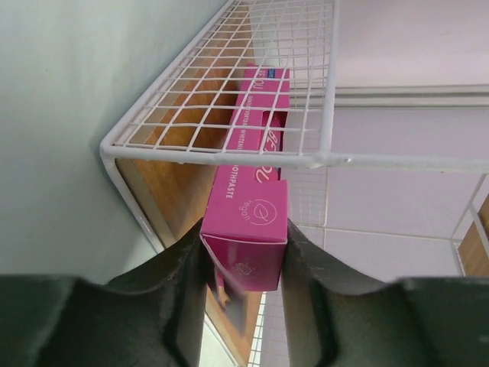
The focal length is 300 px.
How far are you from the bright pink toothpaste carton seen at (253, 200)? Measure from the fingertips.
1.2 inches
